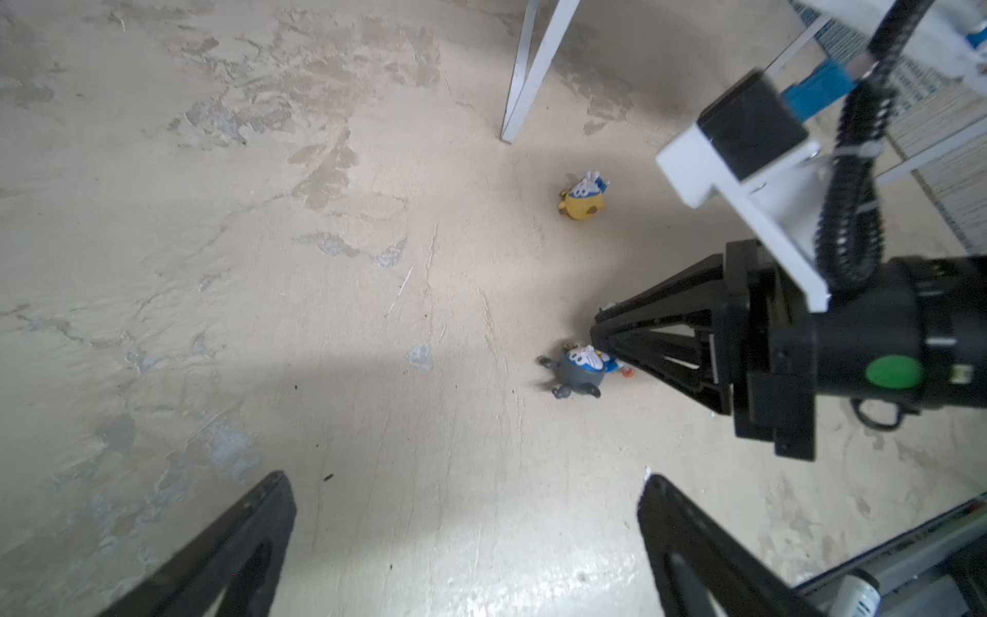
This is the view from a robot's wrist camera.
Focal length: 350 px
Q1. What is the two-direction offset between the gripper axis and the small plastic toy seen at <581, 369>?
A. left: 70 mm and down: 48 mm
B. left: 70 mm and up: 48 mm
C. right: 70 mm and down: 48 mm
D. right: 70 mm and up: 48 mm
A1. C

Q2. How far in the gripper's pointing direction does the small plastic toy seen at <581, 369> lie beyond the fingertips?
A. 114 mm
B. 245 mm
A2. A

